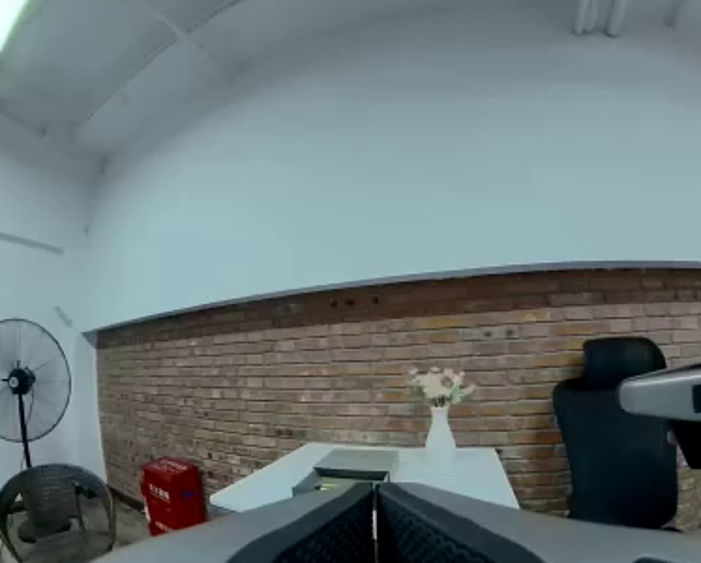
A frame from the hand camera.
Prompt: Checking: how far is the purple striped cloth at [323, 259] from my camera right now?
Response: purple striped cloth not visible

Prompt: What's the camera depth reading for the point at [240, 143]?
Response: roughly 4.9 feet

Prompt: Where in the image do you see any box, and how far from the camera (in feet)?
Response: [353, 471], 2.2 feet

